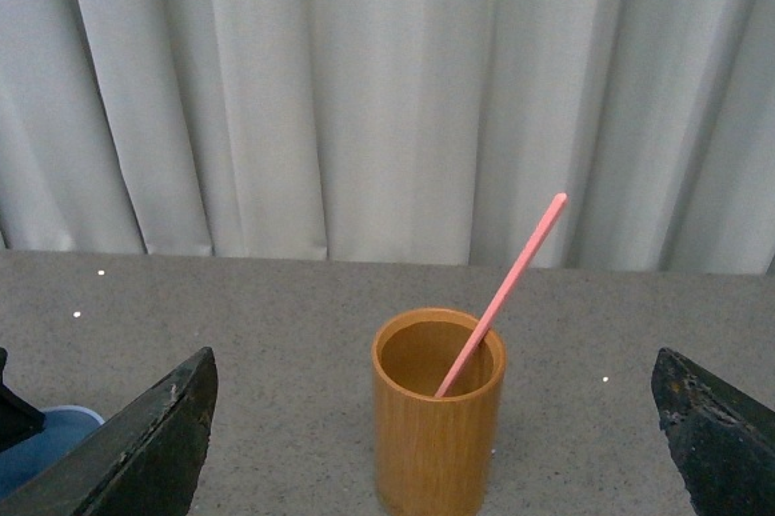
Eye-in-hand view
<question>From the camera's view, which way should the gripper move to reach the blue cup: left or right?</question>
<answer>Left</answer>
<question>To tow the blue cup toward the nearer side edge of the picture, do you pull it right?</question>
<answer>No</answer>
